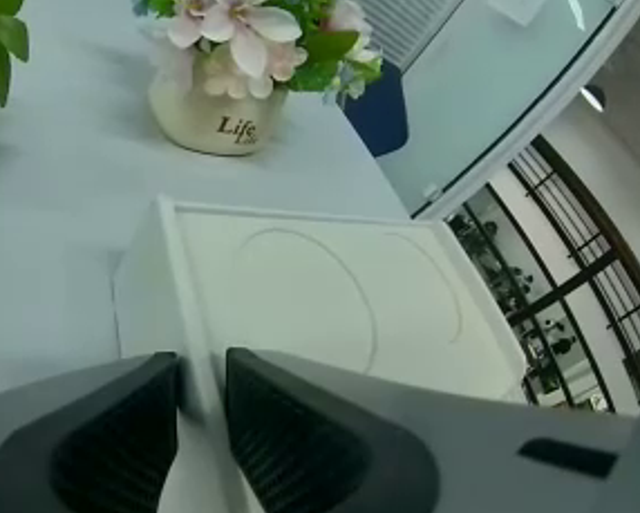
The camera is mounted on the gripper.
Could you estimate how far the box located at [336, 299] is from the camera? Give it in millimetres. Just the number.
172
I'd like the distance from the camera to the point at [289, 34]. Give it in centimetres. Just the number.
17.5
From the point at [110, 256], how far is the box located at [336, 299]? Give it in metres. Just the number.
0.129
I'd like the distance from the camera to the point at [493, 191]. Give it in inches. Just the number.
80.5
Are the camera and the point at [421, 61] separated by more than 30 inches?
Yes.
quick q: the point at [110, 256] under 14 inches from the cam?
Yes.
